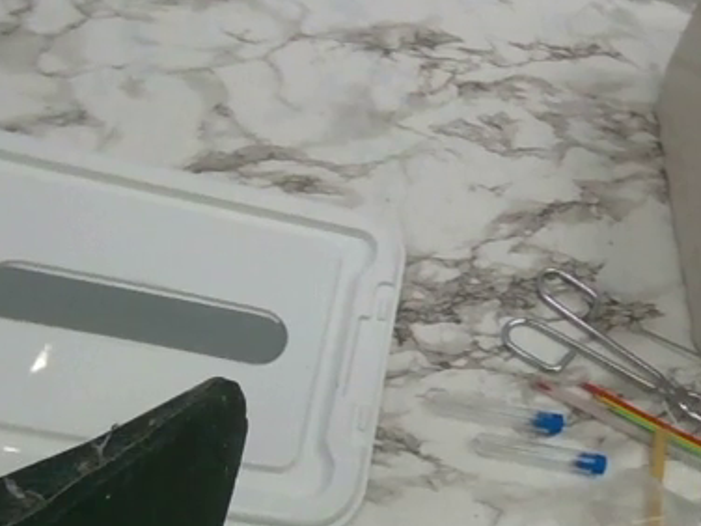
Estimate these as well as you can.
What's the range from the camera to point [123, 2]?
Answer:
~25.0 in
Are the camera and point [614, 153] separated by more than 61 in? True or false?
Answer:
False
What depth does the camera see point [494, 211] at?
Answer:
~22.8 in
how much further is point [491, 381] than point [181, 495] from the cam
Answer:
~15.2 in
Can you tell how far point [53, 258] is from the camera?
Answer:
~20.2 in
Depth reading at point [40, 243]?
Answer:
~20.3 in
